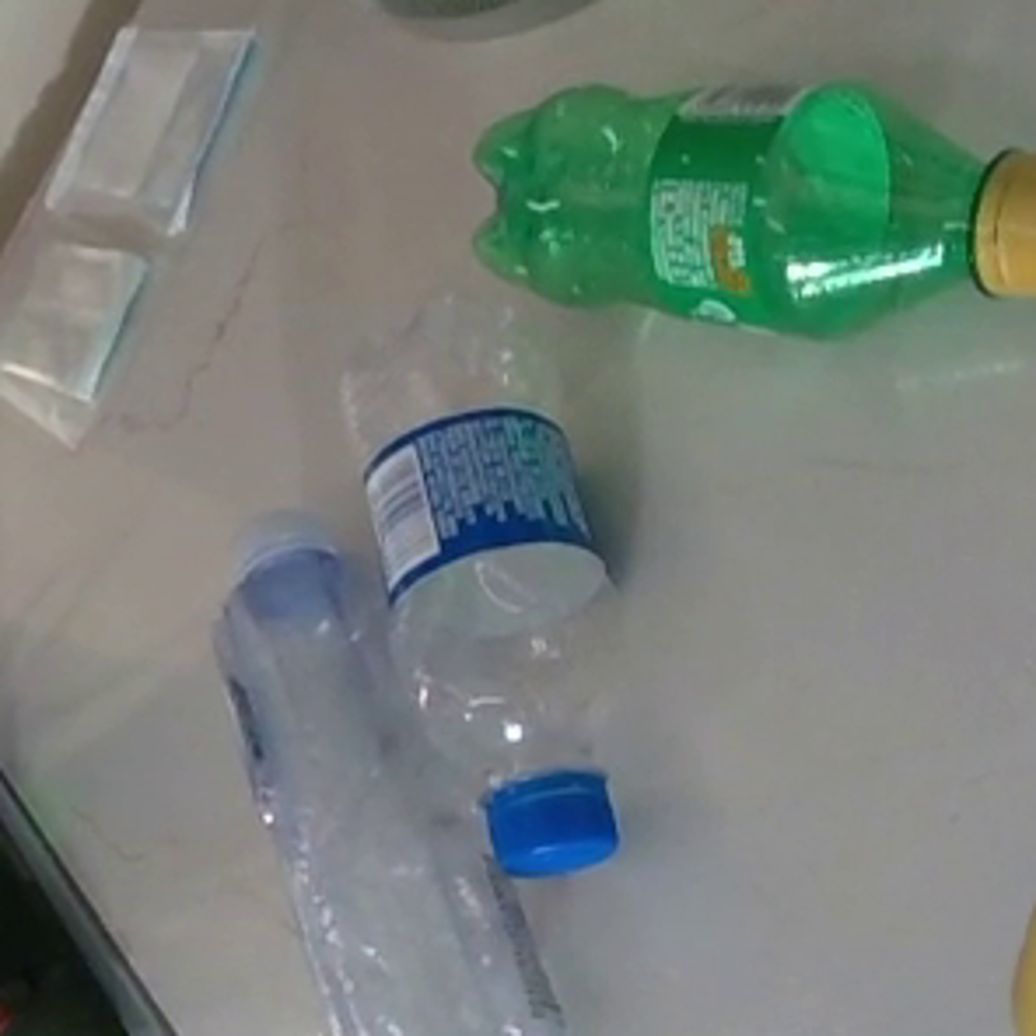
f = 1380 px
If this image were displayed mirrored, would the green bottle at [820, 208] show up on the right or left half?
left
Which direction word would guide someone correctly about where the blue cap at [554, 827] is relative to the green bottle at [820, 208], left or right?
left
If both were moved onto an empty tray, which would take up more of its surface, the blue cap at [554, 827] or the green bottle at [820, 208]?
the green bottle
